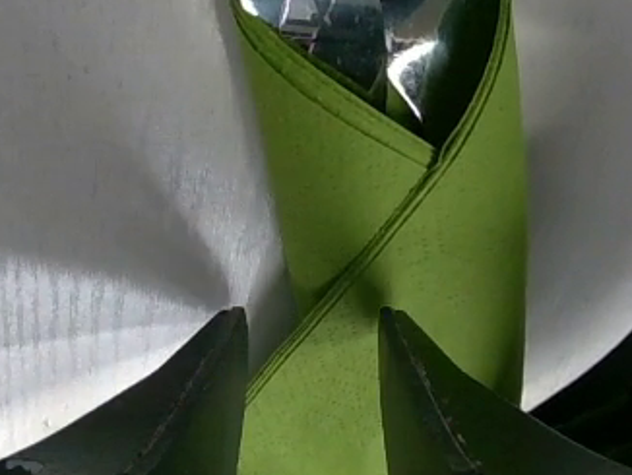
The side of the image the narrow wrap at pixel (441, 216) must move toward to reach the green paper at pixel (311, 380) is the left.
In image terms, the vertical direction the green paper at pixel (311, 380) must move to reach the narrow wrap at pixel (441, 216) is up.
